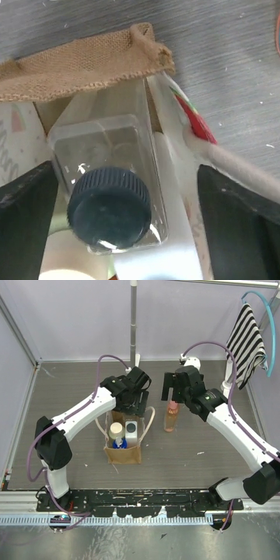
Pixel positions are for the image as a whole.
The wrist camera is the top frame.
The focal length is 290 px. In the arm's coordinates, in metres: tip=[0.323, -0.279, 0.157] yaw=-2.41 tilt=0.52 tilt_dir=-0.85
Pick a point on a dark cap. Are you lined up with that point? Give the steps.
Dark cap: pixel (108, 208)
Going straight down, the gripper lands at: (127, 168)
Gap right in the image ≈ -0.007 m
Gap up in the image ≈ 0.001 m
Image right, in the arm's axes = (cos(yaw), sin(yaw)) = (cos(-2.41), sin(-2.41)) = (-0.744, -0.668)
Image up, in the arm's axes = (-sin(yaw), cos(yaw)) = (0.668, -0.744)
Move = gap right × image right + gap up × image up = -0.007 × (-0.744, -0.668) + 0.001 × (0.668, -0.744) = (0.006, 0.004) m
New position = tip + move = (0.323, -0.279) + (0.006, 0.004) = (0.329, -0.275) m
Length of the move = √(0.006² + 0.004²) = 0.007 m
Lined up (within 0.02 m)? 0.007 < 0.02, so yes
